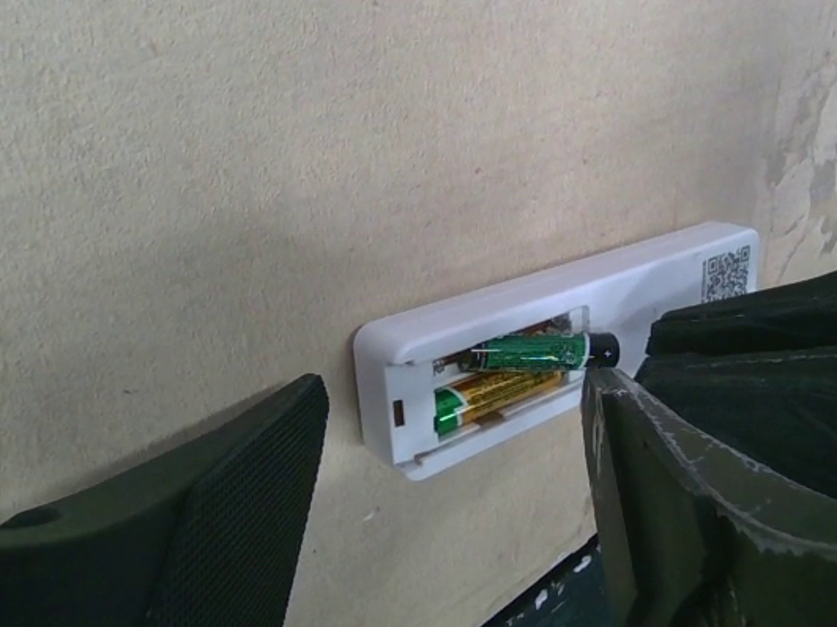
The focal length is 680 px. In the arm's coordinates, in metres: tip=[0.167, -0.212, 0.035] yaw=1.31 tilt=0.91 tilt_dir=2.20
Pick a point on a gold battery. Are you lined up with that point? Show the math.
Gold battery: at (500, 394)
Spot straight below the gripper: (438, 368)
Gap right in the image ≈ 0.020 m
Gap up in the image ≈ -0.011 m
Image right, in the arm's axes = (cos(yaw), sin(yaw)) = (cos(1.31), sin(1.31)) = (0.258, 0.966)
Image up, in the arm's axes = (-sin(yaw), cos(yaw)) = (-0.966, 0.258)
Move = gap right × image right + gap up × image up = 0.020 × (0.258, 0.966) + (-0.011) × (-0.966, 0.258) = (0.016, 0.016) m
Target = tip + move = (0.167, -0.212) + (0.016, 0.016) = (0.183, -0.196) m
Distance to move = √(0.016² + 0.016²) = 0.023 m
Lined up (within 0.02 m)? 0.023 ≥ 0.02, so no
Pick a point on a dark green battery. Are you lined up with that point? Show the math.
Dark green battery: at (535, 350)
Spot straight below the gripper: (438, 368)
Gap right in the image ≈ 0.026 m
Gap up in the image ≈ 0.001 m
Image right, in the arm's axes = (cos(yaw), sin(yaw)) = (cos(1.31), sin(1.31)) = (0.258, 0.966)
Image up, in the arm's axes = (-sin(yaw), cos(yaw)) = (-0.966, 0.258)
Move = gap right × image right + gap up × image up = 0.026 × (0.258, 0.966) + 0.001 × (-0.966, 0.258) = (0.006, 0.025) m
Target = tip + move = (0.167, -0.212) + (0.006, 0.025) = (0.173, -0.187) m
Distance to move = √(0.006² + 0.025²) = 0.026 m
Lined up (within 0.02 m)? 0.026 ≥ 0.02, so no
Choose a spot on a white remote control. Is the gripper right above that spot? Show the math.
White remote control: at (678, 263)
Spot straight below the gripper: (438, 368)
Gap right in the image ≈ 0.088 m
Gap up in the image ≈ 0.015 m
Image right, in the arm's axes = (cos(yaw), sin(yaw)) = (cos(1.31), sin(1.31)) = (0.258, 0.966)
Image up, in the arm's axes = (-sin(yaw), cos(yaw)) = (-0.966, 0.258)
Move = gap right × image right + gap up × image up = 0.088 × (0.258, 0.966) + 0.015 × (-0.966, 0.258) = (0.008, 0.089) m
Target = tip + move = (0.167, -0.212) + (0.008, 0.089) = (0.175, -0.123) m
Distance to move = √(0.008² + 0.089²) = 0.089 m
Lined up (within 0.02 m)? 0.089 ≥ 0.02, so no
